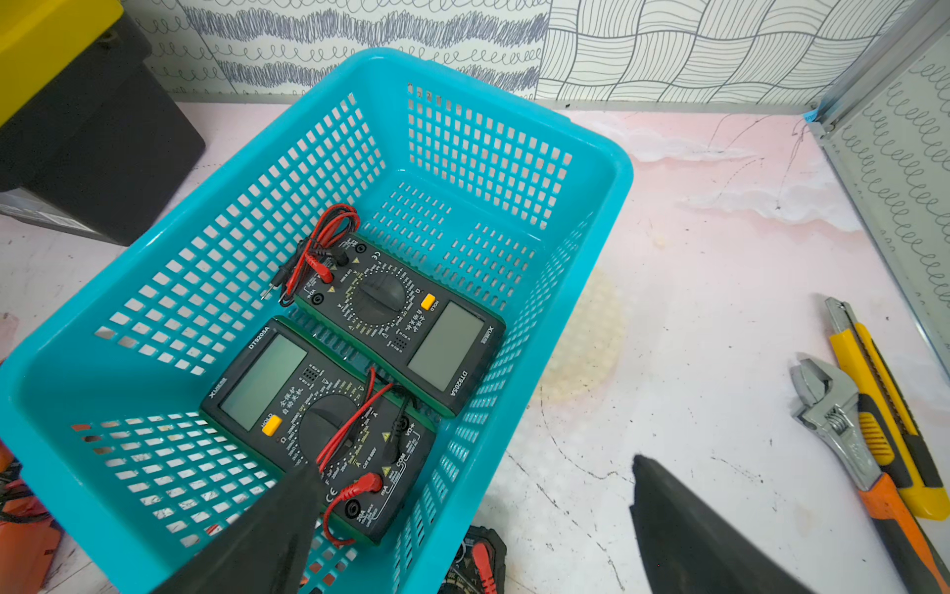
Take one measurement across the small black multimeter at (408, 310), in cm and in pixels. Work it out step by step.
Physical size ≈ 7.8 cm
Edges: (372, 358), (432, 280)
Apparent size = √((432 - 372)² + (358 - 280)²) = 98 px
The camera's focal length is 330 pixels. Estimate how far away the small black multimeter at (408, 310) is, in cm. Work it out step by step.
Distance from the camera = focal length × physical size / apparent size = 330 × 7.8 / 98 = 26.3 cm
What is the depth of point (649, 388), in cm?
28.4
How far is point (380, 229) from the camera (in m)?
0.349
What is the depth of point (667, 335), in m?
0.303
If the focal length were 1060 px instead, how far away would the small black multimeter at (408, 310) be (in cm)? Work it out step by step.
Distance from the camera = focal length × physical size / apparent size = 1060 × 7.8 / 98 = 84.4 cm
